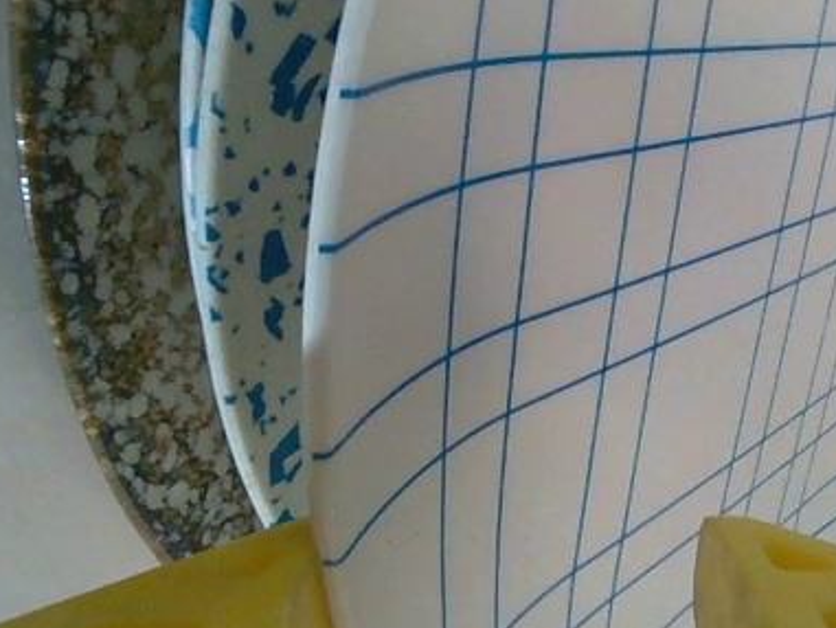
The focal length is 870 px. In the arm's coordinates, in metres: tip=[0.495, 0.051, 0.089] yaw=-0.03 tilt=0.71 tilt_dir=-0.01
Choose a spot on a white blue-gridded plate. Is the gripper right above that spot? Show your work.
White blue-gridded plate: at (727, 154)
Going straight down, the gripper lands at: (432, 484)
Error right in the image ≈ 0.074 m
Error up in the image ≈ 0.020 m
Image right, in the arm's axes = (cos(yaw), sin(yaw)) = (cos(-0.03), sin(-0.03)) = (1.000, -0.030)
Image up, in the arm's axes = (-sin(yaw), cos(yaw)) = (0.030, 1.000)
Move = error right × image right + error up × image up = 0.074 × (1.000, -0.030) + 0.020 × (0.030, 1.000) = (0.075, 0.018) m
New position = tip + move = (0.495, 0.051) + (0.075, 0.018) = (0.570, 0.069) m
Distance to move = √(0.075² + 0.018²) = 0.077 m
Lined up (within 0.02 m)? 0.077 ≥ 0.02, so no
